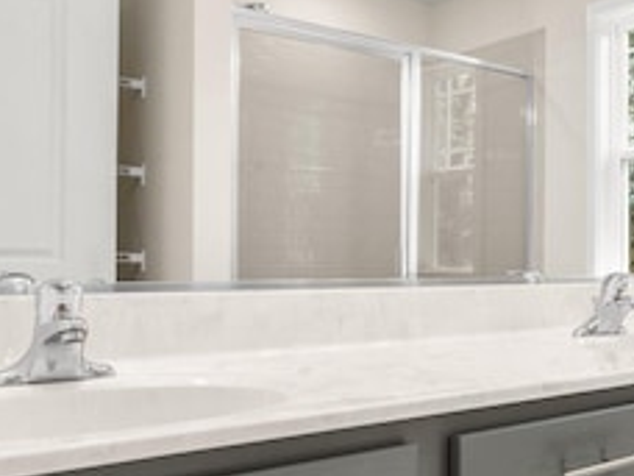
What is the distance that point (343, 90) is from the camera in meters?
1.62

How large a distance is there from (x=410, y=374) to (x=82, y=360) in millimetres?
440

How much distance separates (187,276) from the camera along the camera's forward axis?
145 cm

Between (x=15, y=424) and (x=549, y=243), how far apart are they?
1220 mm

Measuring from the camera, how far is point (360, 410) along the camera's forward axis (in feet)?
2.91

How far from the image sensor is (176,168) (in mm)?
1443

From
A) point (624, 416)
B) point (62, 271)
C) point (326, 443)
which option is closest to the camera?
point (326, 443)

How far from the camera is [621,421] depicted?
1.11 metres

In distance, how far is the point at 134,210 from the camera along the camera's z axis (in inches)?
55.3

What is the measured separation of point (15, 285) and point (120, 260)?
6.4 inches

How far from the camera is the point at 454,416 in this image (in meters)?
0.98

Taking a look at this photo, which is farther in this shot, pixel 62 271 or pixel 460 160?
pixel 460 160

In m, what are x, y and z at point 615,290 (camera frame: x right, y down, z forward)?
(0.68, 0.12, 1.76)

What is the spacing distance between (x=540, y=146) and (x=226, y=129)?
77 cm

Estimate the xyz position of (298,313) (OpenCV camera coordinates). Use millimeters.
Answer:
(-21, 138, 1529)

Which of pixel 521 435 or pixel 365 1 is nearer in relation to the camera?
pixel 521 435

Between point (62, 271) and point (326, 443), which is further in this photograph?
point (62, 271)

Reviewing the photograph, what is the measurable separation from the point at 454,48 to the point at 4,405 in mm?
1105

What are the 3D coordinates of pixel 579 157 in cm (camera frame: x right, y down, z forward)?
(65, -20, 194)

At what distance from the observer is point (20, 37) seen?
4.43 feet

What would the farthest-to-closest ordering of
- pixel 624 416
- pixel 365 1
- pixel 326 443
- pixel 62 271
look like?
pixel 365 1 → pixel 62 271 → pixel 624 416 → pixel 326 443

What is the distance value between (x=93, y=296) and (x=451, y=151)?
0.77 metres

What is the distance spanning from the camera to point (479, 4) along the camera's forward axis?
1782mm
